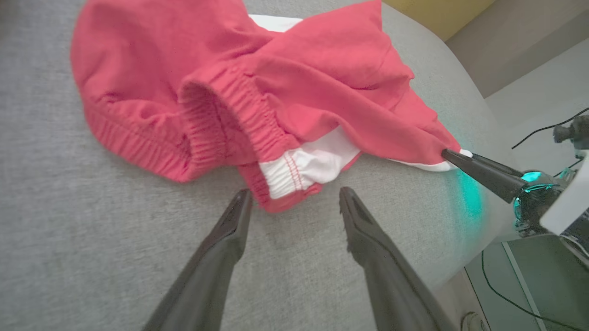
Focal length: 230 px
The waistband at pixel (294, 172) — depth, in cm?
10.7
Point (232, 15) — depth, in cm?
11.4
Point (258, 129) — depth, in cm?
9.8
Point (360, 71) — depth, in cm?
15.2
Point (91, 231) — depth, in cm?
9.5
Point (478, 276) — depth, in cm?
75.0
